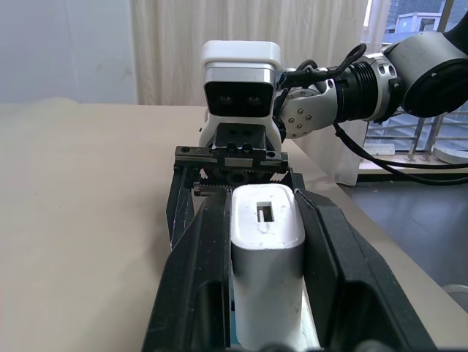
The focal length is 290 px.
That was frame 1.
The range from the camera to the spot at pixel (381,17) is 1242 mm.
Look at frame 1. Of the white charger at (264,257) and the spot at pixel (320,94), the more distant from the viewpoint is the spot at pixel (320,94).
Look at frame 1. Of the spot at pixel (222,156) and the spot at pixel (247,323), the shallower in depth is the spot at pixel (247,323).
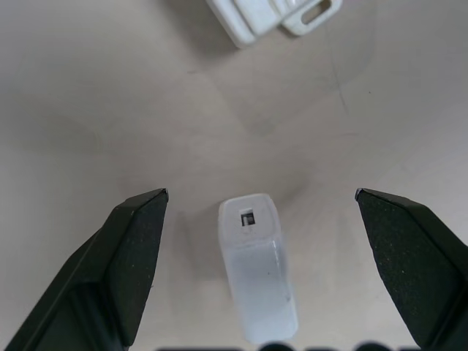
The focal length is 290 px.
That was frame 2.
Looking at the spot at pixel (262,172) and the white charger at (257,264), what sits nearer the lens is the white charger at (257,264).
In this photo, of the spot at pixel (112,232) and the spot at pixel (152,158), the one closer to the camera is the spot at pixel (112,232).
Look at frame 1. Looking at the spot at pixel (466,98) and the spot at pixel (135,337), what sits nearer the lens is the spot at pixel (135,337).
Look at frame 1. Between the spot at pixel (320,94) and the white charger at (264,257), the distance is 222 mm.
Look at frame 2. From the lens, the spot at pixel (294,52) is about 100 mm away.
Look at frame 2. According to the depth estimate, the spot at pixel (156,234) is 90 mm from the camera.
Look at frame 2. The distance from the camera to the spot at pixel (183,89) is 103 mm.
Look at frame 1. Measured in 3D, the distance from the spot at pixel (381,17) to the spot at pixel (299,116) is 1299 mm.
